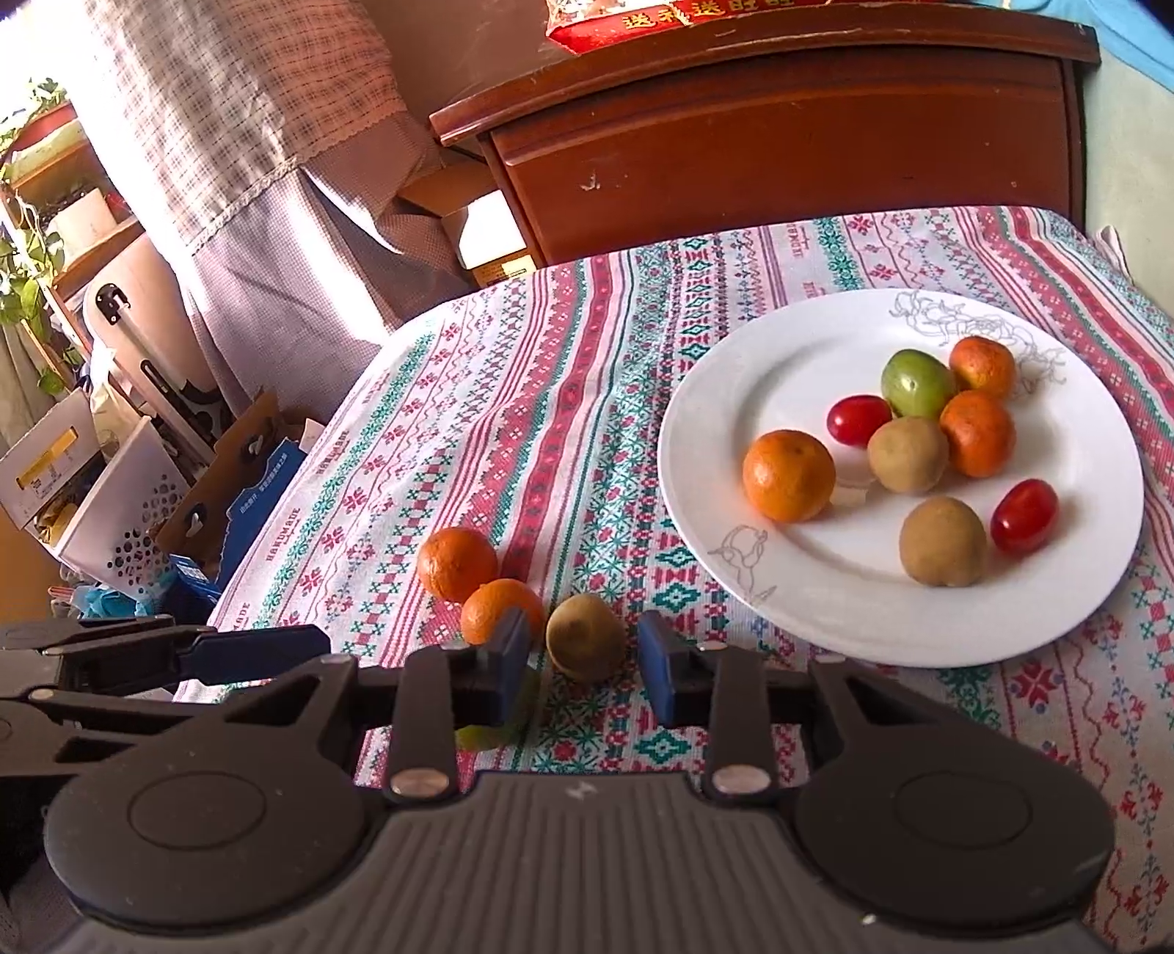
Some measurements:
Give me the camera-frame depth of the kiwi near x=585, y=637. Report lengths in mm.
167 millimetres.
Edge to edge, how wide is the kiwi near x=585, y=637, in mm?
28 millimetres.
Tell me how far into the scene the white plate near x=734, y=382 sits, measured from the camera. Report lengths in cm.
23.9 centimetres.
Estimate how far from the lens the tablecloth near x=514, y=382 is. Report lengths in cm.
33.1 centimetres.
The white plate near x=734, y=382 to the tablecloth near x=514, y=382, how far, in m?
0.145 metres.
